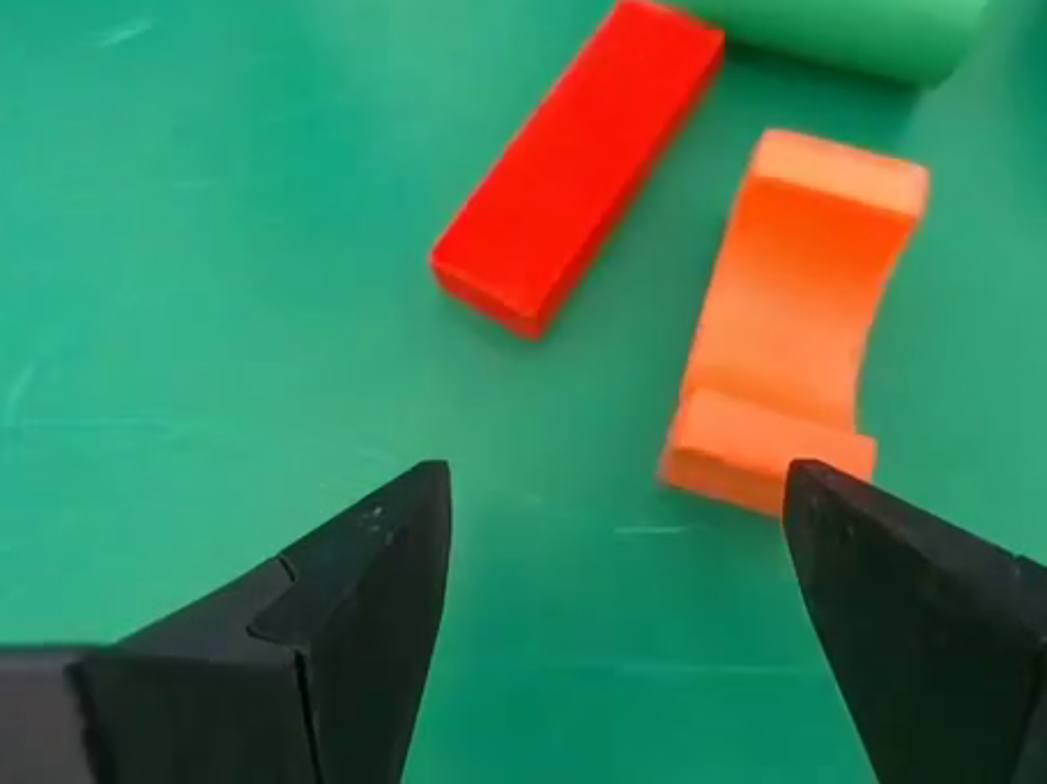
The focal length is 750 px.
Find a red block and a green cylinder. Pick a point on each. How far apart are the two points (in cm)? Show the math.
Red block: at (523, 240), depth ≈ 14.3 cm
Green cylinder: at (875, 14), depth ≈ 14.5 cm
Offset in the image plane ≈ 8.3 cm
Depth offset = 14.5 − 14.3 = 0.2 cm
Distance = √(offset in the image plane² + depth offset²) = √(8.3² + 0.2²) = 8.3 cm
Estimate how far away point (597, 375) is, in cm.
14.9
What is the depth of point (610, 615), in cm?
13.5
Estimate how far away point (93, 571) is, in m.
0.139
